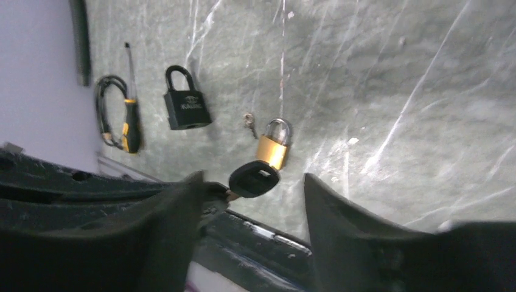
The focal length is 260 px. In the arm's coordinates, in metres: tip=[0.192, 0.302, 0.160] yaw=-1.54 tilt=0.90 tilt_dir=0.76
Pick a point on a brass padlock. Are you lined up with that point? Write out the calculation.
Brass padlock: pixel (273, 145)
Spot straight below the gripper: (252, 177)
Gap right in the image ≈ -0.085 m (measured in the arm's xy plane; from this camera angle, the point appears right of the landing spot)
Gap up in the image ≈ -0.020 m (measured in the arm's xy plane; from this camera angle, the point appears above the landing spot)
Image right, in the arm's axes = (cos(yaw), sin(yaw)) = (cos(-1.54), sin(-1.54)) = (0.031, -1.000)
Image up, in the arm's axes = (-sin(yaw), cos(yaw)) = (1.000, 0.031)
Move = gap right × image right + gap up × image up = -0.085 × (0.031, -1.000) + (-0.020) × (1.000, 0.031) = (-0.023, 0.084) m
Goal = tip + move = (0.192, 0.302) + (-0.023, 0.084) = (0.169, 0.386) m
Length of the move = √((-0.023)² + 0.084²) = 0.087 m
Lined up (within 0.02 m)? 0.087 ≥ 0.02, so no
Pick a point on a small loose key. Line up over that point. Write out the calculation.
Small loose key: pixel (249, 121)
Spot straight below the gripper: (252, 177)
Gap right in the image ≈ -0.128 m
Gap up in the image ≈ 0.002 m
Image right, in the arm's axes = (cos(yaw), sin(yaw)) = (cos(-1.54), sin(-1.54)) = (0.031, -1.000)
Image up, in the arm's axes = (-sin(yaw), cos(yaw)) = (1.000, 0.031)
Move = gap right × image right + gap up × image up = -0.128 × (0.031, -1.000) + 0.002 × (1.000, 0.031) = (-0.002, 0.128) m
Goal = tip + move = (0.192, 0.302) + (-0.002, 0.128) = (0.190, 0.430) m
Length of the move = √((-0.002)² + 0.128²) = 0.128 m
Lined up already (within 0.02 m)? 0.128 ≥ 0.02, so no
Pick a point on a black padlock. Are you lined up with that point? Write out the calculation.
Black padlock: pixel (185, 105)
Spot straight below the gripper: (252, 177)
Gap right in the image ≈ -0.203 m
Gap up in the image ≈ 0.020 m
Image right, in the arm's axes = (cos(yaw), sin(yaw)) = (cos(-1.54), sin(-1.54)) = (0.031, -1.000)
Image up, in the arm's axes = (-sin(yaw), cos(yaw)) = (1.000, 0.031)
Move = gap right × image right + gap up × image up = -0.203 × (0.031, -1.000) + 0.020 × (1.000, 0.031) = (0.014, 0.204) m
Goal = tip + move = (0.192, 0.302) + (0.014, 0.204) = (0.206, 0.506) m
Length of the move = √(0.014² + 0.204²) = 0.204 m
Lined up (within 0.02 m)? 0.204 ≥ 0.02, so no
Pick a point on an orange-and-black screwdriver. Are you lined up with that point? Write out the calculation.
Orange-and-black screwdriver: pixel (129, 118)
Spot straight below the gripper: (252, 177)
Gap right in the image ≈ -0.397 m
Gap up in the image ≈ -0.017 m (measured in the arm's xy plane; from this camera angle, the point appears above the landing spot)
Image right, in the arm's axes = (cos(yaw), sin(yaw)) = (cos(-1.54), sin(-1.54)) = (0.031, -1.000)
Image up, in the arm's axes = (-sin(yaw), cos(yaw)) = (1.000, 0.031)
Move = gap right × image right + gap up × image up = -0.397 × (0.031, -1.000) + (-0.017) × (1.000, 0.031) = (-0.029, 0.396) m
Goal = tip + move = (0.192, 0.302) + (-0.029, 0.396) = (0.163, 0.698) m
Length of the move = √((-0.029)² + 0.396²) = 0.397 m
Lined up (within 0.02 m)? 0.397 ≥ 0.02, so no
